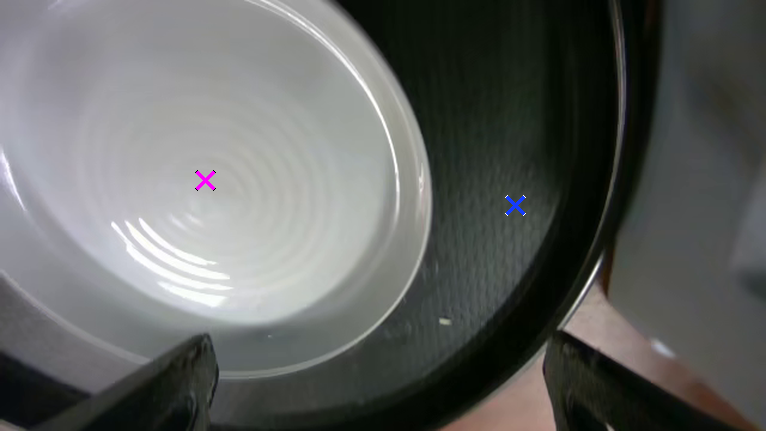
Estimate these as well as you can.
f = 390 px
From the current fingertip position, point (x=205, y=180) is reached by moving 3.1in left, 0.5in up and 3.5in forward.
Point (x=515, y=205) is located 4.4in from the end effector's fingertips.
